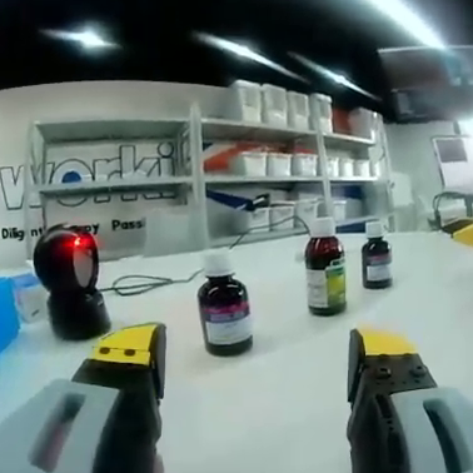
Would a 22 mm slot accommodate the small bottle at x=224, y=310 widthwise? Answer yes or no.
No.
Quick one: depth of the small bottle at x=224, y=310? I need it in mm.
Approx. 220 mm.
